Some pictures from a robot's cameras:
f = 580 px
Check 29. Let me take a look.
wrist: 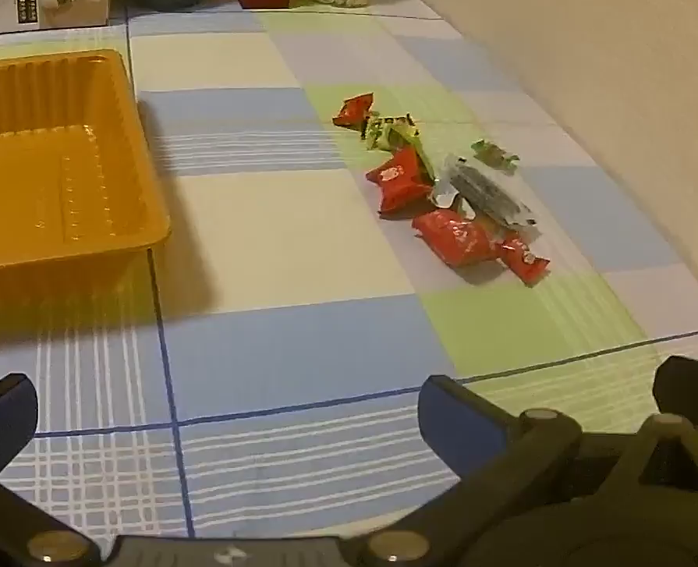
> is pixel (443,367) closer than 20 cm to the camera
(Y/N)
N
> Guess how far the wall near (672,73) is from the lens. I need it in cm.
Roughly 48.0 cm
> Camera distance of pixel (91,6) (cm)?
Roughly 61.1 cm
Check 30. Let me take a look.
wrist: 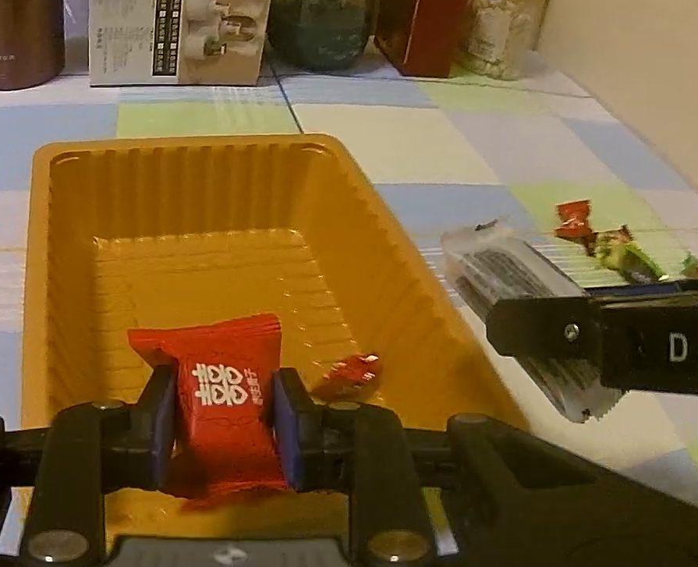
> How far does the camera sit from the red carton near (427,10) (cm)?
Roughly 62.4 cm
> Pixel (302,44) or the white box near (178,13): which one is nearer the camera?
The white box near (178,13)
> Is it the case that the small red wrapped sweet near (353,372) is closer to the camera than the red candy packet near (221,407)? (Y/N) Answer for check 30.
N
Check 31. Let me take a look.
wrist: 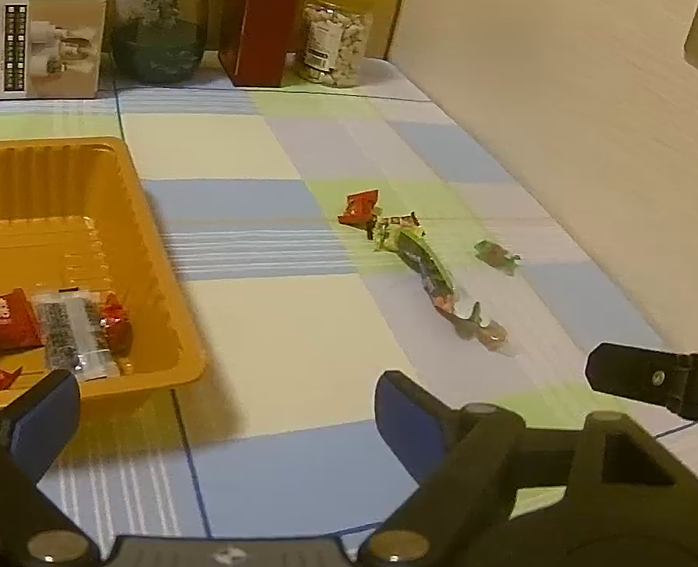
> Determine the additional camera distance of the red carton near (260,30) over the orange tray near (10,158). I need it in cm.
Roughly 27.8 cm
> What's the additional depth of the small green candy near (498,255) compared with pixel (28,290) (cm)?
Roughly 17.4 cm
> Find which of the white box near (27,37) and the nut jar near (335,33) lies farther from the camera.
The nut jar
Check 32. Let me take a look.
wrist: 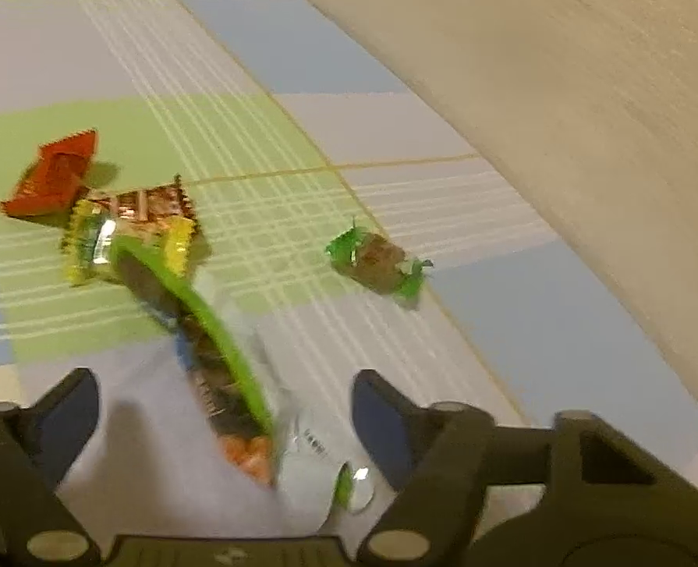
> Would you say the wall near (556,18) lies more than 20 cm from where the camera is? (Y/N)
Y
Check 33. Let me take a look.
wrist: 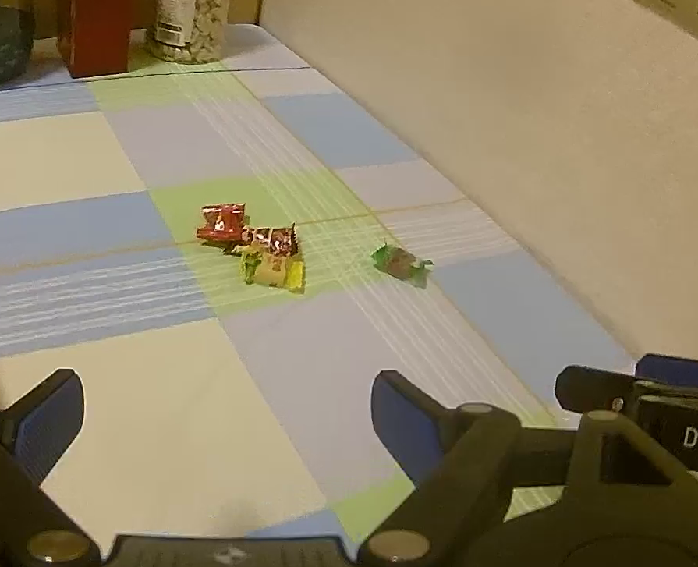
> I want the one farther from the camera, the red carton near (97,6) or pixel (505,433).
The red carton near (97,6)
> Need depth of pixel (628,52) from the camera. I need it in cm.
Roughly 39.5 cm
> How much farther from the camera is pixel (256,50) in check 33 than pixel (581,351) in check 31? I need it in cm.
22.5 cm
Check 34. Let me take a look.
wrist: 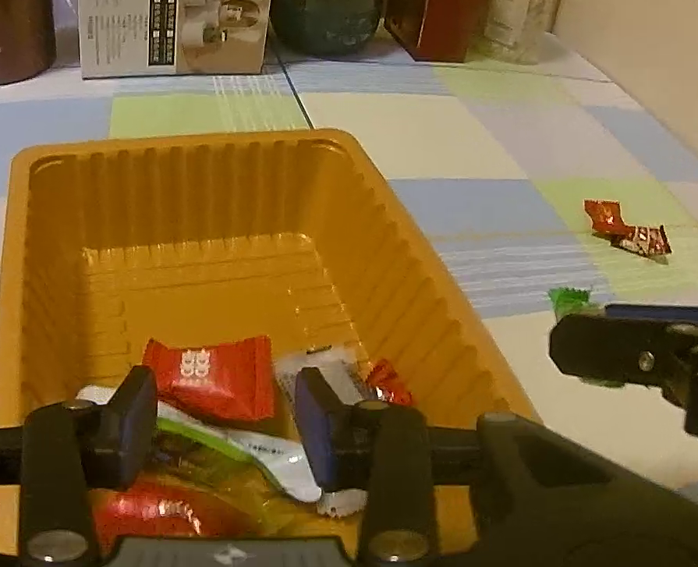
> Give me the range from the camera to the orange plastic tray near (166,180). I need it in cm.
Roughly 33.7 cm
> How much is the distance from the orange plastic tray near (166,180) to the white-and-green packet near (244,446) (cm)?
Roughly 17.5 cm
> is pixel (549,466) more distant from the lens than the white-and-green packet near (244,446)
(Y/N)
N
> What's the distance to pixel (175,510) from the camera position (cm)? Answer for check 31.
Roughly 30.1 cm
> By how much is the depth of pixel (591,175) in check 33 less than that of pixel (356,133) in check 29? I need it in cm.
8.6 cm
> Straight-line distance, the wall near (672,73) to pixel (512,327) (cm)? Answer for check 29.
Roughly 31.6 cm
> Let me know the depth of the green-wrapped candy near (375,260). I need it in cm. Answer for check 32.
Roughly 24.8 cm
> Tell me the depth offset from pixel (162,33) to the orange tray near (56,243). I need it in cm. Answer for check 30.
Roughly -22.9 cm
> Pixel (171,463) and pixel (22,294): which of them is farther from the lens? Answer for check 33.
Pixel (22,294)
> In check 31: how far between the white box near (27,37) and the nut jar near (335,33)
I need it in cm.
Roughly 41.3 cm
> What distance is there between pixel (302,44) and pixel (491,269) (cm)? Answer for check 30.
Roughly 50.1 cm
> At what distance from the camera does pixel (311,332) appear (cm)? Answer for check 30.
Roughly 36.2 cm
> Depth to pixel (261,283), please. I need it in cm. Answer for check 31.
Roughly 46.4 cm
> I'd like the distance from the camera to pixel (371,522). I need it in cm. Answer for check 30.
Roughly 7.0 cm
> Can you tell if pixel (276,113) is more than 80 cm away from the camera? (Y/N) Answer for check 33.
N
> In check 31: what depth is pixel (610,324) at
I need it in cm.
Roughly 54.1 cm
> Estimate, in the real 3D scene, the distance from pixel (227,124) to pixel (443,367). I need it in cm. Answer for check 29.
Roughly 30.6 cm
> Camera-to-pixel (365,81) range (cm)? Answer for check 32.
Roughly 38.6 cm
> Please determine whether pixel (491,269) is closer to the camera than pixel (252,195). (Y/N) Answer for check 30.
Y
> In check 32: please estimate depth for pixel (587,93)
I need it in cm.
Roughly 30.6 cm
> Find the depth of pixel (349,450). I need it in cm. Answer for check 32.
Roughly 19.7 cm
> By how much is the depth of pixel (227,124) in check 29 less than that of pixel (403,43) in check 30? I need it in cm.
14.2 cm
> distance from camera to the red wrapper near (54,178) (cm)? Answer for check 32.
Roughly 20.7 cm
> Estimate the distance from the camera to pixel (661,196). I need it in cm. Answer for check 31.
Roughly 53.8 cm
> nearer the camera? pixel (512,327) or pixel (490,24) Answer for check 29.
Pixel (512,327)
